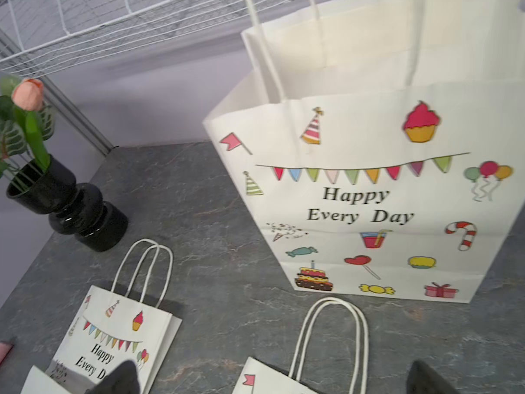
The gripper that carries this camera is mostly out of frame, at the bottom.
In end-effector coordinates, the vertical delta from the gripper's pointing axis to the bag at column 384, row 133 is 4.8 centimeters up.
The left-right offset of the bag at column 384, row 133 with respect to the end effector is 7.1 centimeters to the right.
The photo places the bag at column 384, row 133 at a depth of 18.3 centimeters.
